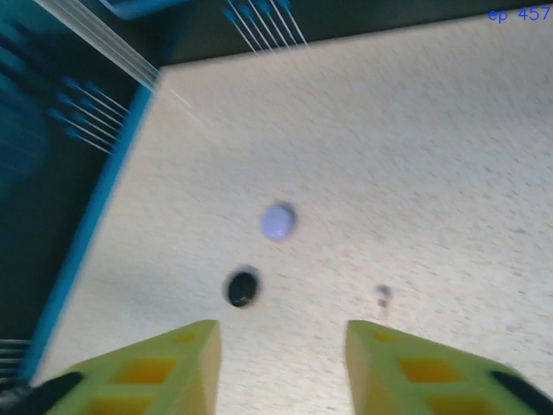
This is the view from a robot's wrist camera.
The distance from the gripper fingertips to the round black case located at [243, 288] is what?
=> Approx. 0.370m.
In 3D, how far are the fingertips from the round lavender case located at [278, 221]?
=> Approx. 0.369m.
